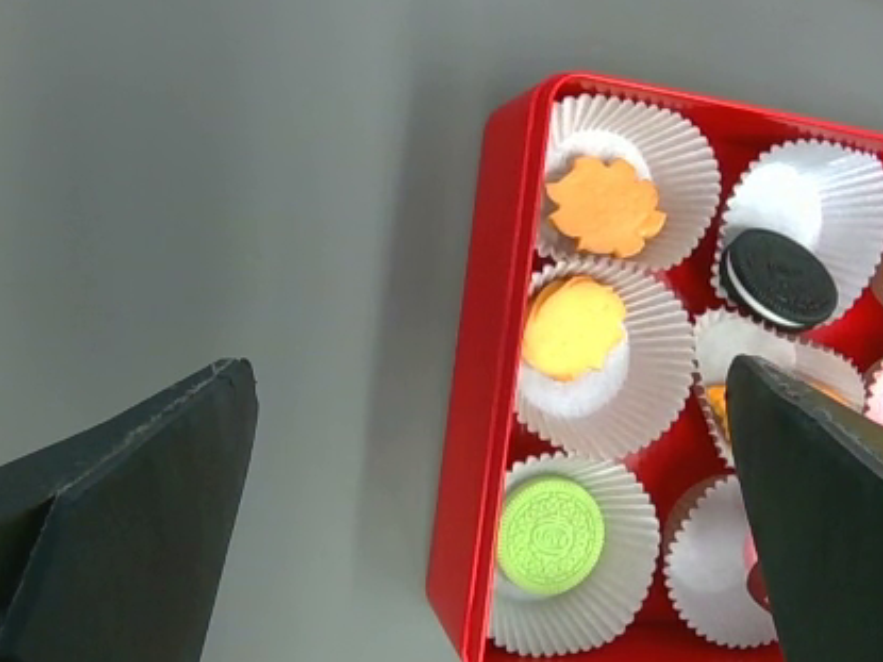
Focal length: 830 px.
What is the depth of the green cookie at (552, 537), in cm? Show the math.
Real span ≈ 4.6 cm
Edge pixels: (552, 475), (552, 594)
Span in pixels = 594 - 475 = 119 px
Depth = focal length × real span / span in pixels = 830 × 4.6 / 119 = 32.1 cm
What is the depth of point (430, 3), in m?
0.308
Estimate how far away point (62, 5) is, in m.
0.273
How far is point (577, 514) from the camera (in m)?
0.315
